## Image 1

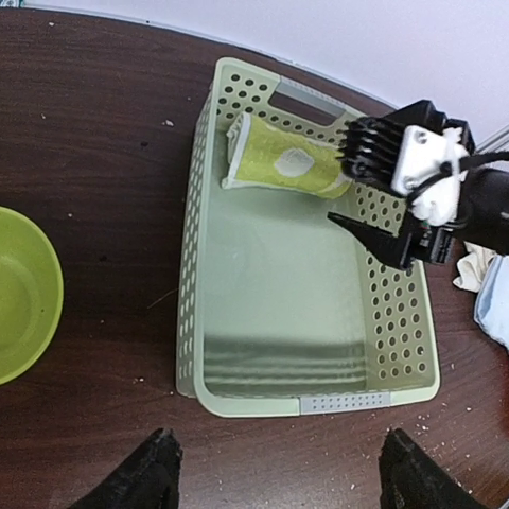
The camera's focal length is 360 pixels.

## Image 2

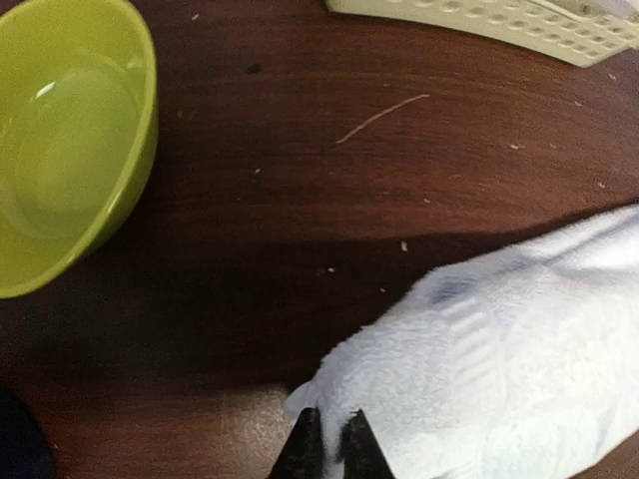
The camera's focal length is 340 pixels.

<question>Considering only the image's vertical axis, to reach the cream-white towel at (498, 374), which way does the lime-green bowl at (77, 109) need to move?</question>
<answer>down</answer>
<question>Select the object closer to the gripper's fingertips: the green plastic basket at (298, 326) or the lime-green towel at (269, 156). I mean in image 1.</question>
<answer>the green plastic basket</answer>
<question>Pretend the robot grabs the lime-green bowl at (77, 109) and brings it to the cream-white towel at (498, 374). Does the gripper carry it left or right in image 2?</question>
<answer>right</answer>
